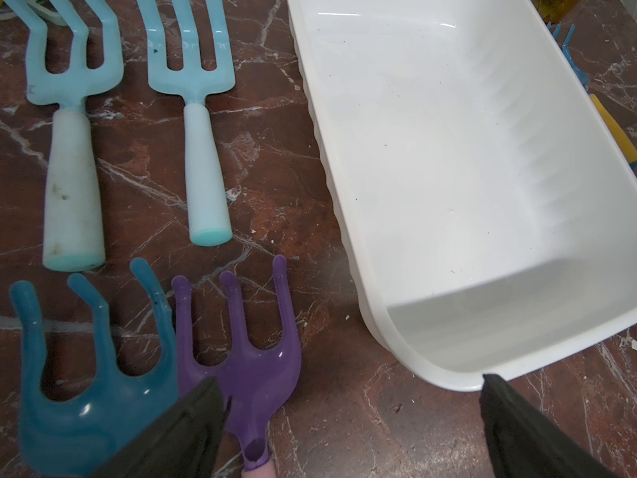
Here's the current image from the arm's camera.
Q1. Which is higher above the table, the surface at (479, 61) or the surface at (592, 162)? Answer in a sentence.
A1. The surface at (592, 162) is higher.

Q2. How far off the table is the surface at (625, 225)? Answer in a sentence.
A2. It's 5.7 cm up.

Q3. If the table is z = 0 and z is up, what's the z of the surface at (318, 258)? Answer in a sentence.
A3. Its height is 0.0 cm.

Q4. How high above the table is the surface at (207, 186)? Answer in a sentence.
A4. It's 2.1 cm up.

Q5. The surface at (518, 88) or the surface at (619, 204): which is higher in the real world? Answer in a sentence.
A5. It's the surface at (619, 204).

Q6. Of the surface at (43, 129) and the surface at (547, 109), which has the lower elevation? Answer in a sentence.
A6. It's the surface at (43, 129).

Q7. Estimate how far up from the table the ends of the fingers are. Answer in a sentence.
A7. The tips are 9.4 cm up.

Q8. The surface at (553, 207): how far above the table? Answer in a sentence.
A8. It's 1.7 cm up.

